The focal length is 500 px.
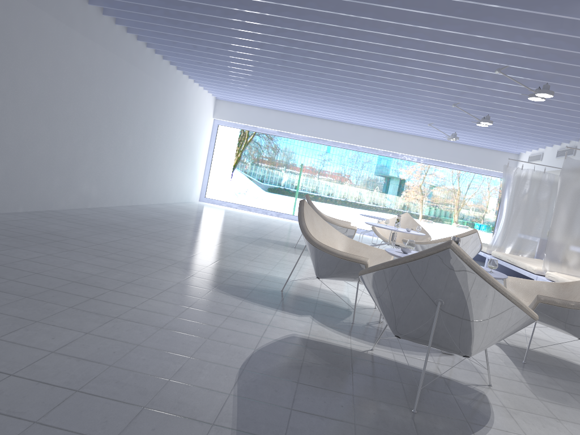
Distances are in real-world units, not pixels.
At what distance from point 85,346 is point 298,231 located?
24.0 ft

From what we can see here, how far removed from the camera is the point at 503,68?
17.2 ft

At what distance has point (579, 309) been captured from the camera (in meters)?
3.13

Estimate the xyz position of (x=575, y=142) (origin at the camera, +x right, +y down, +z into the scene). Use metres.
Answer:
(4.81, -1.26, 8.46)

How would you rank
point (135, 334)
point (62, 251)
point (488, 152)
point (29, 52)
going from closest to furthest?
point (135, 334) → point (62, 251) → point (29, 52) → point (488, 152)

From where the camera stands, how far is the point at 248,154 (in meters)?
13.6

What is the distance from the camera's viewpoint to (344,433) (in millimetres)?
1852

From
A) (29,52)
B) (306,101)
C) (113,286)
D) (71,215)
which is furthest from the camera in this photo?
(306,101)

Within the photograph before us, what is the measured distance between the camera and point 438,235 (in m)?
13.2

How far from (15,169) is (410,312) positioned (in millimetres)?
4501

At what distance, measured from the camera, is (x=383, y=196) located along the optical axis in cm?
1327

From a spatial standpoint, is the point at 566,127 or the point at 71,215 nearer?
the point at 71,215

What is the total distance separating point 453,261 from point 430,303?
27cm

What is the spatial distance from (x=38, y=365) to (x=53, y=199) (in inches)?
178

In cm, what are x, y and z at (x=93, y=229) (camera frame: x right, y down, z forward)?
(-203, 13, 518)

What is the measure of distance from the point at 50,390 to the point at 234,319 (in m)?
1.35

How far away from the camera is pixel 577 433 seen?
2.28 metres

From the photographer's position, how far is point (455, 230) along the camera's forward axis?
13.1 meters

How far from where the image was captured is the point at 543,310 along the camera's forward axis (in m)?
3.23

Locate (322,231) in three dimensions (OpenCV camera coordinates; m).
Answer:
(0.26, 0.12, 4.06)

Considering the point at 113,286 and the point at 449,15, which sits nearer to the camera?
the point at 113,286

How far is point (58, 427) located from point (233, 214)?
8685 millimetres

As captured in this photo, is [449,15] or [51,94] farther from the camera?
[51,94]
